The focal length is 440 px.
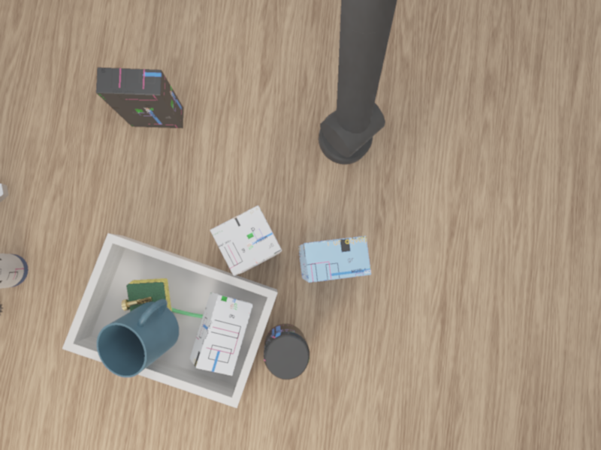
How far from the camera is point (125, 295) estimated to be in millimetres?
804

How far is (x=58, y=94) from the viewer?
0.828 meters

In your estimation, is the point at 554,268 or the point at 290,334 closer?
the point at 290,334

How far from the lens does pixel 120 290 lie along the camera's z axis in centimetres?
80.4

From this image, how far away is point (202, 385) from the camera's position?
2.438ft

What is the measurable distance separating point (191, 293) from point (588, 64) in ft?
2.981

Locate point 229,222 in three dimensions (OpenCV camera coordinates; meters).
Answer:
(-0.096, -0.004, 0.600)

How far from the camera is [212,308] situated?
73.5 centimetres

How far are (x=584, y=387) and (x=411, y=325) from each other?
1.166 ft

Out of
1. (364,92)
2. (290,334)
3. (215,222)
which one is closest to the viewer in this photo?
(364,92)

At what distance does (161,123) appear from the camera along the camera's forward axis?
2.648 ft

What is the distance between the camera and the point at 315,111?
85.6cm

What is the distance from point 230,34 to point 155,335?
573 millimetres

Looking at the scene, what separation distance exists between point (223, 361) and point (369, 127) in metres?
0.454

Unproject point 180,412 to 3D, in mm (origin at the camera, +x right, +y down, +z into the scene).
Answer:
(-215, 338, 796)

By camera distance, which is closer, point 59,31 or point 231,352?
point 231,352

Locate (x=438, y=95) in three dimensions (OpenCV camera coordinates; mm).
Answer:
(272, -255, 874)

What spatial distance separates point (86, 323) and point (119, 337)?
0.070 metres

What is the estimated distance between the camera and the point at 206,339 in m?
0.713

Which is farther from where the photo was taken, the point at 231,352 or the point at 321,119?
the point at 321,119

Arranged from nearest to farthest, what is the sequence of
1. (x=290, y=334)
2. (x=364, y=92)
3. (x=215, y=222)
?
(x=364, y=92)
(x=290, y=334)
(x=215, y=222)

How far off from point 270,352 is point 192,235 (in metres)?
0.267

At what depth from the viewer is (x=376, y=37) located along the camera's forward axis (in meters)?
0.484
